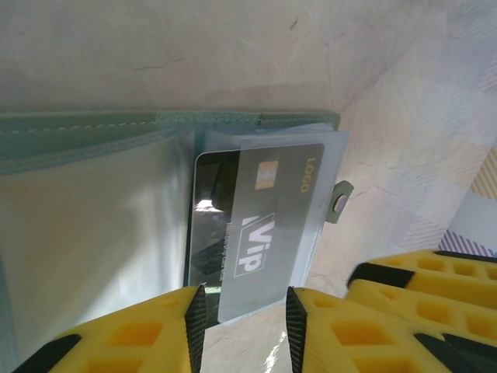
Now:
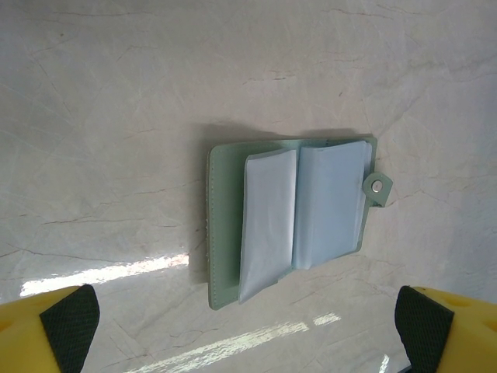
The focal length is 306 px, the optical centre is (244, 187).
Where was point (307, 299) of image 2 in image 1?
[209, 350]
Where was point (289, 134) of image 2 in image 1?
[179, 98]
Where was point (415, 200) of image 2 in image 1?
[368, 197]
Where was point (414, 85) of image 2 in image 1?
[403, 32]
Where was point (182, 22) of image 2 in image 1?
out of view
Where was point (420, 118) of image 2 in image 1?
[398, 86]
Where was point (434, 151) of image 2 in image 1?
[401, 135]
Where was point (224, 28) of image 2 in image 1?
out of view
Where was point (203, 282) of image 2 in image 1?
out of view
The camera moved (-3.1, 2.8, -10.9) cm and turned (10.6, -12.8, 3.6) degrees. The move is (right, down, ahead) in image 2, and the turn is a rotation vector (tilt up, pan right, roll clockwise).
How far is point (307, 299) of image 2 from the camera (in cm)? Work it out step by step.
In image 1: (209, 350)
Lens distortion: small
Corrected for the turn = (209, 350) rotated by (-10.6, 12.8, -3.6) degrees = (291, 432)
Parallax in y = 432 - 299 = 133 px
Pixels from centre = 432 - 187 = 245 px
Depth = (focal length × move down - pixels from centre × move ahead) / parallax = (306 × 2.8 - 245 × (-10.9)) / 133 = (856.8 - (-2670.5)) / 133 = 3527.3 / 133 = 26.5 cm
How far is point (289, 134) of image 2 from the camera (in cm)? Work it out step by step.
In image 1: (179, 98)
Lens distortion: small
Corrected for the turn = (179, 98) rotated by (-10.6, 12.8, -3.6) degrees = (246, 160)
Parallax in x = 246 - 289 = -43 px
Pixels from centre = 246 - 244 = 2 px
Depth = (focal length × move right - pixels from centre × move ahead) / parallax = (306 × (-3.1) - 2 × (-10.9)) / (-43) = (-948.6 - (-21.8)) / (-43) = -926.8 / (-43) = 21.6 cm
